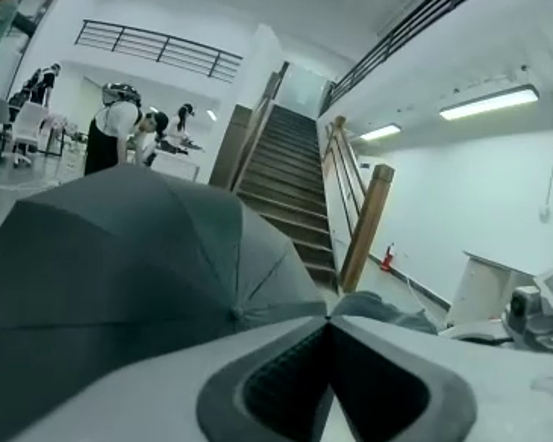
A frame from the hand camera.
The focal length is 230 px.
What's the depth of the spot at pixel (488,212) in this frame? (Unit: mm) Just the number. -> 1805
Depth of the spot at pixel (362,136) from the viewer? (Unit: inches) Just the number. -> 159.1
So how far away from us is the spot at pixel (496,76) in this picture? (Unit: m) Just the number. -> 1.361
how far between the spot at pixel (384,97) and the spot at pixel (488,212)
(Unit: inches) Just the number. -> 87.6
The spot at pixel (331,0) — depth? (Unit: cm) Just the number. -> 399.6
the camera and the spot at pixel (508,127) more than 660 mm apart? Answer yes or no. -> yes
